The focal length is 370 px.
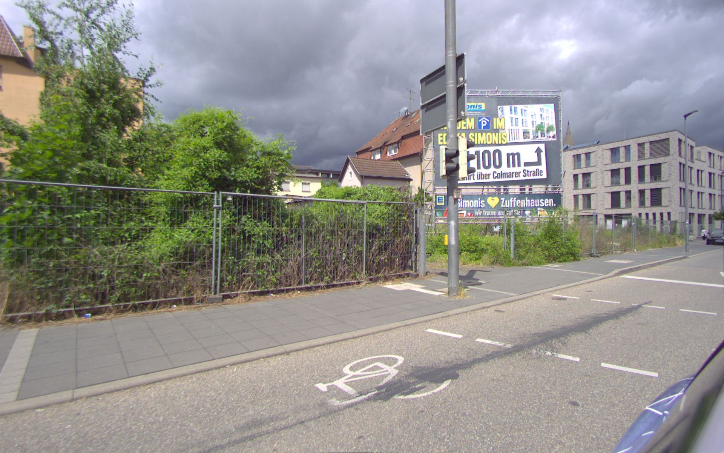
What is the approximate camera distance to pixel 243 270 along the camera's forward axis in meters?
7.56

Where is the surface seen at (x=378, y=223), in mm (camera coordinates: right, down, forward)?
(550, 38, 9560)

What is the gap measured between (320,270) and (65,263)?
14.7 ft

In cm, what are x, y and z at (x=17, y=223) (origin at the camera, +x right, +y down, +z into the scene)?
(-499, 2, 550)

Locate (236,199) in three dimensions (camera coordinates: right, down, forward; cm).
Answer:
(-257, -46, 794)

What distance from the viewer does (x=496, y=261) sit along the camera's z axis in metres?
13.4

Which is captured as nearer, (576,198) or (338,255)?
(338,255)

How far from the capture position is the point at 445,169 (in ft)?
24.1

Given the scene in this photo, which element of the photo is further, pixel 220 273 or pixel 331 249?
pixel 331 249

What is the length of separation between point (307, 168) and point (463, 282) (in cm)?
6011

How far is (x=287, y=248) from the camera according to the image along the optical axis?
313 inches

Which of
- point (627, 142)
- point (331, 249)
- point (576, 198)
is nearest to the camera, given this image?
point (331, 249)

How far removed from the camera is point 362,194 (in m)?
10.7

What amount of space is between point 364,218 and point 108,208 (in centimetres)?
566

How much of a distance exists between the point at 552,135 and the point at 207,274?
16.6 meters

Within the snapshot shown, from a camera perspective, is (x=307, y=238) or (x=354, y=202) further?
(x=354, y=202)

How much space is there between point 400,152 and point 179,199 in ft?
109

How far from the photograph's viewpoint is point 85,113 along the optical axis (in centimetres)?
833

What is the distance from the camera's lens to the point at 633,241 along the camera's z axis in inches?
856

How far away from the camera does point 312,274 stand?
321 inches

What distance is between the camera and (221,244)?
271 inches

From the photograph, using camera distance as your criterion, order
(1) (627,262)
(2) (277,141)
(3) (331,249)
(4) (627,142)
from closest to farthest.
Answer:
(2) (277,141), (3) (331,249), (1) (627,262), (4) (627,142)

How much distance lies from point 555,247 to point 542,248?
0.78m
